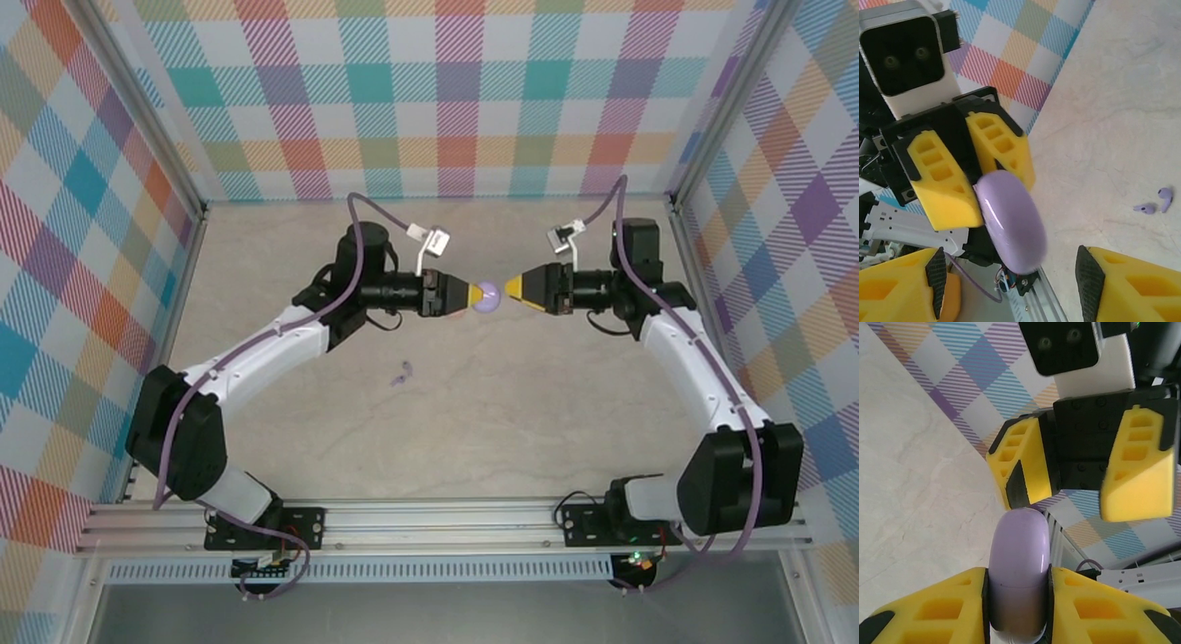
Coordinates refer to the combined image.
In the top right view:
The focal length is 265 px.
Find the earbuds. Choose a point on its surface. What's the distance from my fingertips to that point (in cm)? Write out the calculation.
Where the fingertips would meet: at (1010, 261), depth ~ 9.3 cm
Earbuds: at (1165, 195), depth ~ 34.0 cm
Forward = object depth - fingertip depth = 34.0 - 9.3 = 24.7 cm
Right of the fingertips ~ 20.6 cm
Down from the fingertips ~ 0.9 cm
Total distance = sqrt(forward**2 + right**2 + down**2) = sqrt(24.7**2 + 20.6**2 + 0.9**2) = 32.2 cm
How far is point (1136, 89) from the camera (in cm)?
45.9
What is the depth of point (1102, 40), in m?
0.601
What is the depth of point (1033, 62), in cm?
78.0
